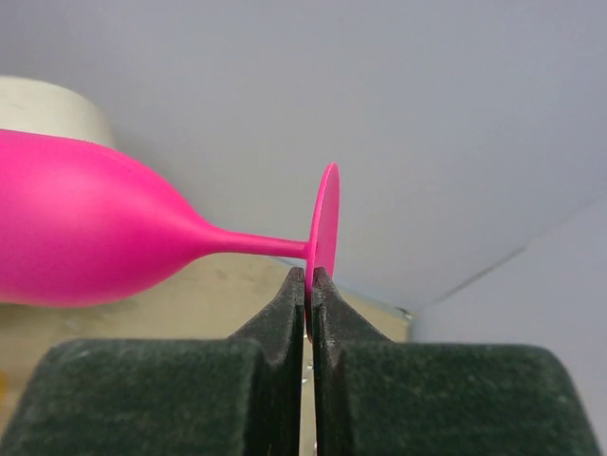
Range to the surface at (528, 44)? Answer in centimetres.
40.5 centimeters.
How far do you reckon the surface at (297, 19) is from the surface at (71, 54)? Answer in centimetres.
32.2 centimeters.
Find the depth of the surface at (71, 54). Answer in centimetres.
50.6 centimeters.
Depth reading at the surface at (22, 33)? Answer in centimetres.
49.5 centimeters.
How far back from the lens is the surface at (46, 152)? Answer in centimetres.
14.8 centimeters.
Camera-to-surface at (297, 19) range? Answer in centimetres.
42.9 centimeters.
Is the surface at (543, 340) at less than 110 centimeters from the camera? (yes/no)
Yes.
